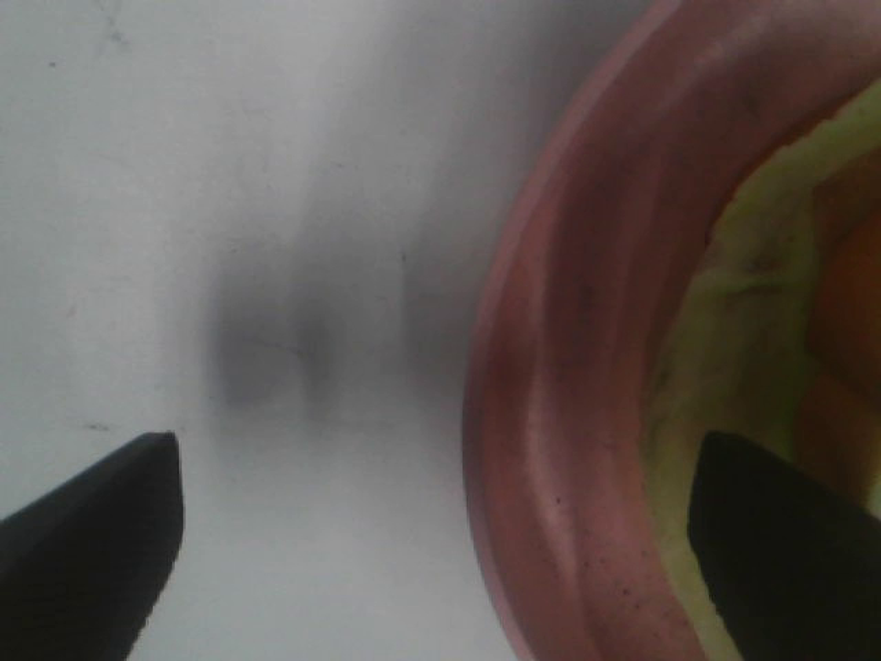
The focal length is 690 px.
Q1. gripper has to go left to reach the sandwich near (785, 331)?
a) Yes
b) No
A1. b

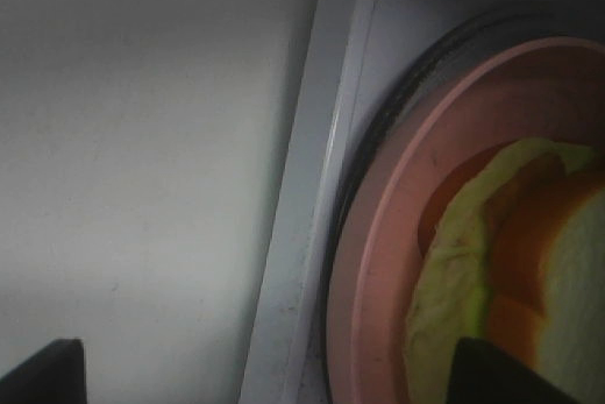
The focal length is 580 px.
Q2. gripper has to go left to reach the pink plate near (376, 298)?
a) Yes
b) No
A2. b

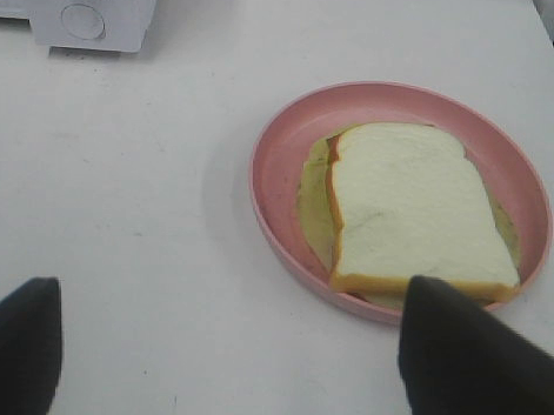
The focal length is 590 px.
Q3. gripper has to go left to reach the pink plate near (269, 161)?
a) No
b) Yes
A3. a

